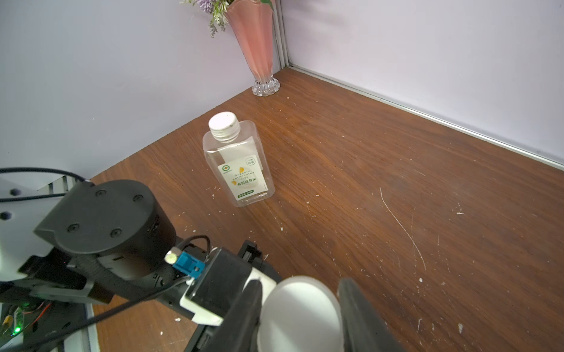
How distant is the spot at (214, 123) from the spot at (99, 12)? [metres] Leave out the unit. 0.392
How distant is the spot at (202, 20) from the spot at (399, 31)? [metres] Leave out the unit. 0.486
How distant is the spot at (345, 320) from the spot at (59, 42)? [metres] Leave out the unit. 0.644
